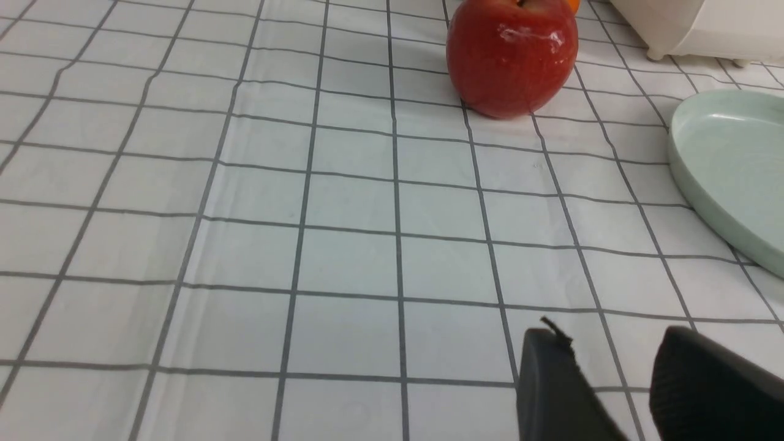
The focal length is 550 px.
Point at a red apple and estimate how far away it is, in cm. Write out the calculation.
Location: (512, 35)
Endpoints: (446, 59), (574, 59)
Apparent span = 574 - 446 = 128 px
Real span ≈ 7.1 cm
Depth = focal length * real span / apparent span = 550 * 7.1 / 128 = 30.5 cm
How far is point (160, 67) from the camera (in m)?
0.31
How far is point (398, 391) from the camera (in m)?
0.20
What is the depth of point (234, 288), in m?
0.22
